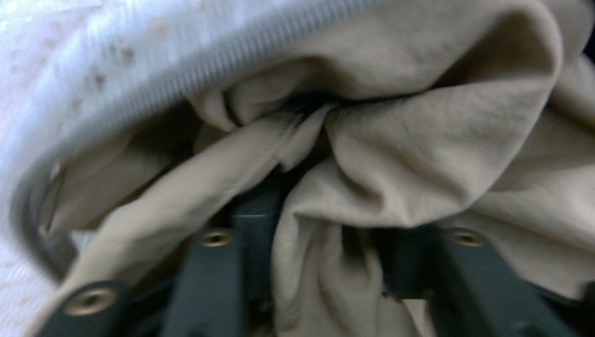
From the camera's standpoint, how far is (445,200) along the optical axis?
0.08m

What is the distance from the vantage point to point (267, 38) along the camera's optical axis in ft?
0.21

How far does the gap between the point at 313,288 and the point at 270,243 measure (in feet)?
0.07

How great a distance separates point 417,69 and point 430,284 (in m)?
0.05

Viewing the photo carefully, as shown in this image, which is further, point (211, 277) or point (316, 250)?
point (316, 250)

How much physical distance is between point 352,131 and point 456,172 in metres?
0.03

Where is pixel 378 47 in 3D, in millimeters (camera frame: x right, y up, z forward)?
(18, 28, 69)

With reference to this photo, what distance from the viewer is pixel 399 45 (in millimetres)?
69

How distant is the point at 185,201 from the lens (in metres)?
0.08

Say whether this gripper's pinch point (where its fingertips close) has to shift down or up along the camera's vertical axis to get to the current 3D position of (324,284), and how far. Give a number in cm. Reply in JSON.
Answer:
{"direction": "down", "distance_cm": 2.5}

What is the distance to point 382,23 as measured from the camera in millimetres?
67

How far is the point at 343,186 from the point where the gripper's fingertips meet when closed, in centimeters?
3.1

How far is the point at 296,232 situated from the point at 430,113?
0.147 feet

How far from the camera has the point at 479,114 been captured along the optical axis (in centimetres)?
7.0

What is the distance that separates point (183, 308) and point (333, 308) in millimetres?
47

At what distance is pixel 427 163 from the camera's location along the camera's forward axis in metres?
0.08

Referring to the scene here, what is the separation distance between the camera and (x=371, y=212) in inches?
3.02

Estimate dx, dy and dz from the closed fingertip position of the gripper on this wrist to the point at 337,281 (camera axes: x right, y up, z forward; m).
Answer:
(0.002, -0.024, -0.027)

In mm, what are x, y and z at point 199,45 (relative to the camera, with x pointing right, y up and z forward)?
(-21, 27, 66)

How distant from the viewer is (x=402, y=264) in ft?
0.25

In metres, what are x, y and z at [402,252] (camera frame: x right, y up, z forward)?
(0.026, -0.021, 0.076)

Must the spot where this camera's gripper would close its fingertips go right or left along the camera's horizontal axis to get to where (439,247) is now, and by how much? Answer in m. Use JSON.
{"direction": "right", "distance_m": 0.023}

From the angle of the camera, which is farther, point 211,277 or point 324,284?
point 324,284
